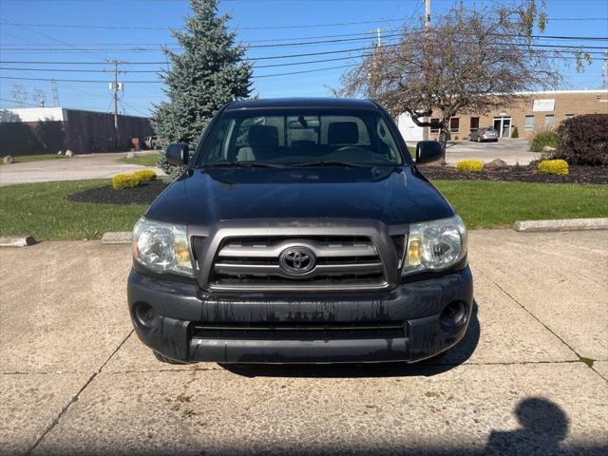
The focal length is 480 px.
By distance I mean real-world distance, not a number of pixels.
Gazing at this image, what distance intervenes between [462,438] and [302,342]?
0.96m

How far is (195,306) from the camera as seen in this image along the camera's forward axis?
7.93 feet

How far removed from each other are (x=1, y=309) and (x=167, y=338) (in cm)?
273

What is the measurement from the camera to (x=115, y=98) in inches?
2143

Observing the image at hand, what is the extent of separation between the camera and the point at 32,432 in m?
2.57

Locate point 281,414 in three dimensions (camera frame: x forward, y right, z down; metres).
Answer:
(2.67, -0.12, 1.04)

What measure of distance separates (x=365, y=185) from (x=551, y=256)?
3.67m

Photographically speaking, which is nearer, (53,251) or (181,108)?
(53,251)

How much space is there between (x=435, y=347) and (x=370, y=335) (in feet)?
1.21

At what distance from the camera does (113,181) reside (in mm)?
11320

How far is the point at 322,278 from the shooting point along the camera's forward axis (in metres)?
2.45

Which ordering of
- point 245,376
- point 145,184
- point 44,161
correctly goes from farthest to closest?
point 44,161, point 145,184, point 245,376

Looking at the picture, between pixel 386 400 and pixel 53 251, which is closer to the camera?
pixel 386 400

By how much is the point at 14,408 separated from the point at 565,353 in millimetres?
3560

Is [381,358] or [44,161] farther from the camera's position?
[44,161]

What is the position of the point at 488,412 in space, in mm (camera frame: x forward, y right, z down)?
(2660, 1032, 1032)

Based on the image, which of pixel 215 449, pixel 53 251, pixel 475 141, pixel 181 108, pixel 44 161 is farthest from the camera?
pixel 475 141

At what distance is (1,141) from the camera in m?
39.5

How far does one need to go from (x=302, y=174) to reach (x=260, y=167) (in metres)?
0.40

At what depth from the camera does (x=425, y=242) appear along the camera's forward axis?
255 cm

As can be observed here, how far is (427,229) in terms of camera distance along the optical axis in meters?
2.57

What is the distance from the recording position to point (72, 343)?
11.9 feet

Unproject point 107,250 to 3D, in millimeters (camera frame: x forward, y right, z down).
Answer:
(6211, -2558, 291)
